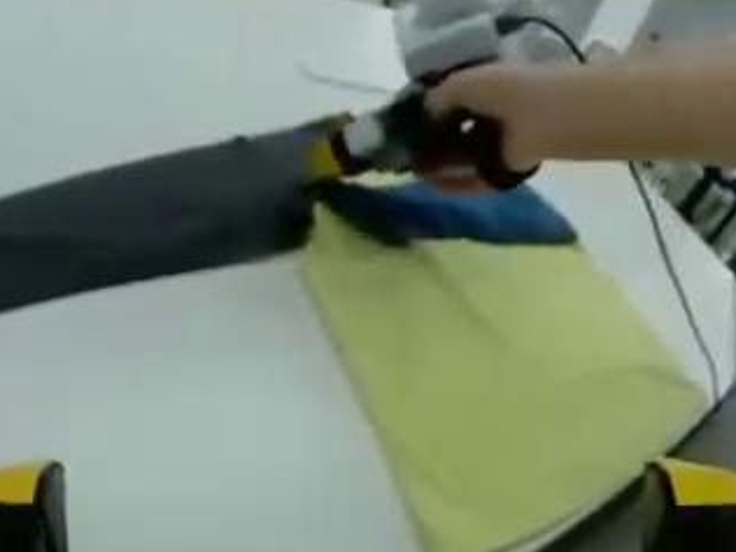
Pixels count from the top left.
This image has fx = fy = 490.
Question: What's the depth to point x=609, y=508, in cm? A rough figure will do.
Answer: 29

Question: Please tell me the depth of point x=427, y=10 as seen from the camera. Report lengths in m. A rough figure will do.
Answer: 0.29

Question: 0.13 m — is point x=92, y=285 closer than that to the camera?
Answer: no

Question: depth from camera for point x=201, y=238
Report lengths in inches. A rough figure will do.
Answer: 13

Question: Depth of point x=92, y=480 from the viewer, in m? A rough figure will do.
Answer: 0.18

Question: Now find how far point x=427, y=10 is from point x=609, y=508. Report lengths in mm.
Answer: 359

